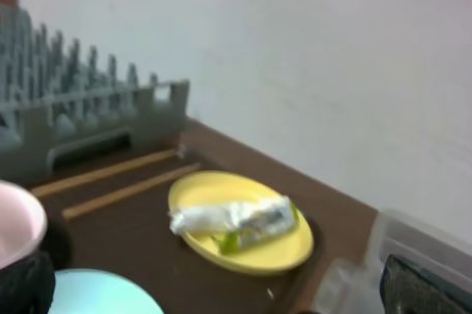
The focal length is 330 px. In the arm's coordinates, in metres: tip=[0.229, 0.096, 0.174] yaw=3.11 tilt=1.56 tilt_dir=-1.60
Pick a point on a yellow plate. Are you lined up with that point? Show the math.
Yellow plate: pixel (208, 187)
Spot straight below the gripper: below the image
Error right in the image: about 0.027 m
Error up in the image: about 0.343 m
Image right, in the arm's axes = (cos(yaw), sin(yaw)) = (cos(3.11), sin(3.11)) = (-1.000, 0.032)
Image up, in the arm's axes = (-sin(yaw), cos(yaw)) = (-0.032, -1.000)
Move = error right * image right + error up * image up = 0.027 * (-1.000, 0.032) + 0.343 * (-0.032, -1.000) = (-0.038, -0.342) m
Target = tip + move = (0.229, 0.096) + (-0.038, -0.342) = (0.191, -0.246) m
Length of the move = sqrt((-0.038)^2 + (-0.342)^2) = 0.344 m
Lined up (within 0.02 m)? 0.344 >= 0.02, so no
